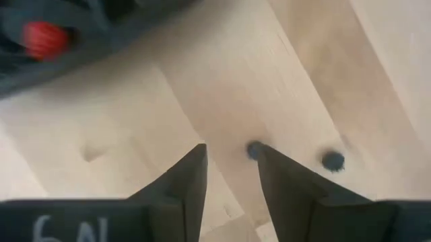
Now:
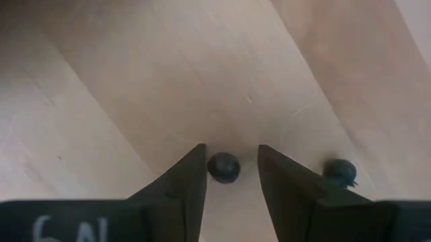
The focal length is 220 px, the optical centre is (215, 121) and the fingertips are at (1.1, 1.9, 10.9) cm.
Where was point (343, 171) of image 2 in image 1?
[335, 160]
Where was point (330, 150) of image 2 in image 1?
[328, 146]
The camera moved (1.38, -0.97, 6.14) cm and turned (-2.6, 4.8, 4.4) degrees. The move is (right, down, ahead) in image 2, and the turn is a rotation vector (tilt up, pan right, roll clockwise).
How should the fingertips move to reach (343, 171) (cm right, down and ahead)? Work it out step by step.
In image 1: (335, 160)
Lens distortion: small
Corrected for the turn = (335, 160) rotated by (2.6, -4.8, -4.4) degrees = (314, 140)
Shift in y = 140 - 171 = -31 px
Pixels from centre = 140 - 121 = 19 px
Depth = (focal length * move down - pixels from centre * move ahead) / shift = (220 * (-0.97) - 19 * 6.14) / (-31) = (-213.4 - 116.66) / (-31) = -330.06 / (-31) = 10.6 cm
Right of the camera = (x - centre x) * depth / focal length = (343 - 215) * 10.6 / 220 = 6.2 cm
Down from the camera = (y - centre y) * depth / focal length = (171 - 121) * 10.6 / 220 = 2.4 cm
From the fingertips = (right, down, depth) - fingertips = (6.2, 2.4, 10.6) - (1.1, 1.9, 10.9) = (5.1, 0.5, -0.3) cm
If I closed now, would that point be between the fingertips? no
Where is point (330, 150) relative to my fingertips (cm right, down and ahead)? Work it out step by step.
In image 1: (328, 146)
Lens distortion: small
Corrected for the turn = (328, 146) rotated by (2.6, -4.8, -4.4) degrees = (306, 127)
Shift in x = 306 - 330 = -24 px
Pixels from centre = 306 - 215 = 91 px
Depth = (focal length * move right - pixels from centre * move ahead) / shift = (220 * 1.38 - 91 * 6.14) / (-24) = (303.6 - 558.74) / (-24) = -255.14 / (-24) = 10.6 cm
Right of the camera = (x - centre x) * depth / focal length = (330 - 215) * 10.6 / 220 = 5.5 cm
Down from the camera = (y - centre y) * depth / focal length = (150 - 121) * 10.6 / 220 = 1.4 cm
From the fingertips = (right, down, depth) - fingertips = (5.5, 1.4, 10.6) - (1.1, 1.9, 10.9) = (4.4, -0.5, -0.3) cm
If I closed now, would that point be between the fingertips? maybe
